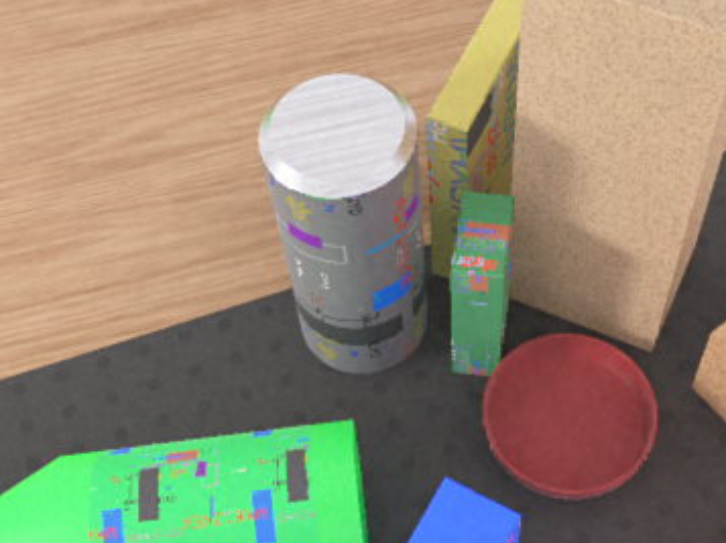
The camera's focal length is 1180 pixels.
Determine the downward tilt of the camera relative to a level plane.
58°
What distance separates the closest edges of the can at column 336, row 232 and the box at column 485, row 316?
0.013 metres
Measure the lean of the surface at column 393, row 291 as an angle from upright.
0°
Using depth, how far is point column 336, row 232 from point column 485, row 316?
0.078 metres
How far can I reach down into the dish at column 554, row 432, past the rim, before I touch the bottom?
0.012 metres
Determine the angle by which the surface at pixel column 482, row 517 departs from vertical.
90°
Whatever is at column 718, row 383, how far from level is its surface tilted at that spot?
90°
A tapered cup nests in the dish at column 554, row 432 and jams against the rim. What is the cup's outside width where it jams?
0.065 metres
